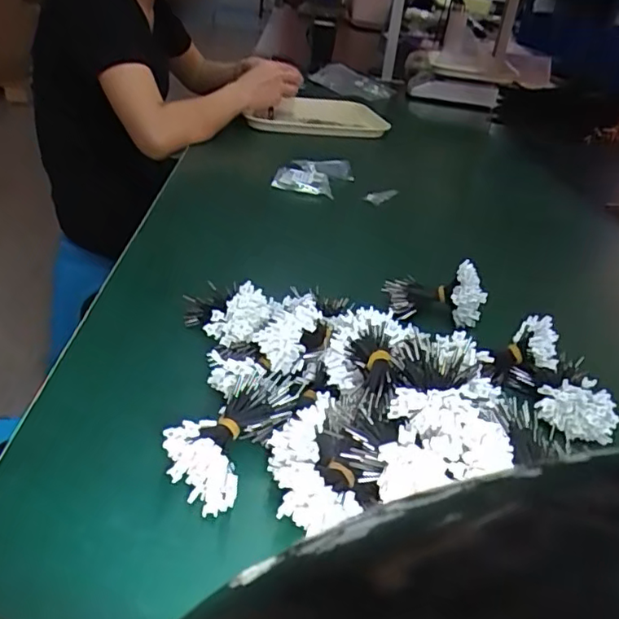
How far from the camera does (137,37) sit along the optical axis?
106.8 centimetres

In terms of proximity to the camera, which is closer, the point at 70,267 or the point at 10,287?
the point at 70,267

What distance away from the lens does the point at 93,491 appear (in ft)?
1.139

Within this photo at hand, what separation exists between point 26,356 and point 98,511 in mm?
1559

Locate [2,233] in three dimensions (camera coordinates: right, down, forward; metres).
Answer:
(-0.960, -0.238, 1.808)

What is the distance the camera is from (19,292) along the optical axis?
1.765m

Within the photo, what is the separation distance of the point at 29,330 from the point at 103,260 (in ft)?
2.326

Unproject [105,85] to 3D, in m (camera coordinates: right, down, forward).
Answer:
(-0.330, -0.363, 0.935)

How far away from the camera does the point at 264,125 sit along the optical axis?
3.542 feet

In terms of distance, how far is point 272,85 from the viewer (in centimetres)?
108.0

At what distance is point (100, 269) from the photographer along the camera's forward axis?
1192 millimetres

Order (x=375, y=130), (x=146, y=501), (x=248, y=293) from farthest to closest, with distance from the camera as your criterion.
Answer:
(x=375, y=130), (x=248, y=293), (x=146, y=501)

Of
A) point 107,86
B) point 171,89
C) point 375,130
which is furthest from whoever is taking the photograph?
point 171,89

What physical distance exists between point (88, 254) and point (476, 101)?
105.7cm

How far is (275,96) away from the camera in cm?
108.1

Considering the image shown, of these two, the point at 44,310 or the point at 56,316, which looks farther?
the point at 44,310

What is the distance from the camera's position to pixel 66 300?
124.0 cm

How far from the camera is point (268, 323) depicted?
1.501 feet

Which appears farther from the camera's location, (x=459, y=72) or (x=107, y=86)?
(x=459, y=72)

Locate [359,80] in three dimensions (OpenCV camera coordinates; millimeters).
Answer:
(136, -623, 1571)

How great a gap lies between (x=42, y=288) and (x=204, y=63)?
2.954ft

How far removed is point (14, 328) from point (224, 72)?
103.5 centimetres

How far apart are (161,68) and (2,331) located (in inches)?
40.00
